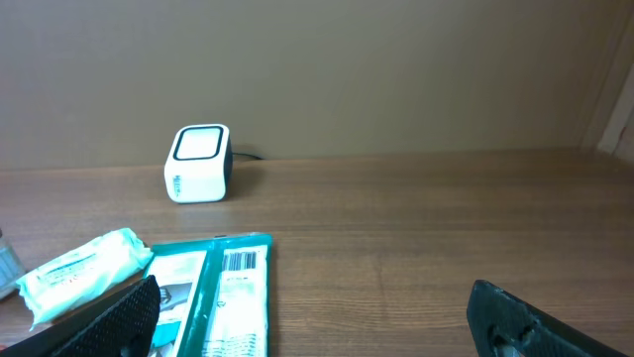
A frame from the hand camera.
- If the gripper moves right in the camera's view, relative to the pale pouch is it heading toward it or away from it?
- Away from it.
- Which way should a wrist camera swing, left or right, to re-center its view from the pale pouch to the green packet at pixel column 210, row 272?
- Right.
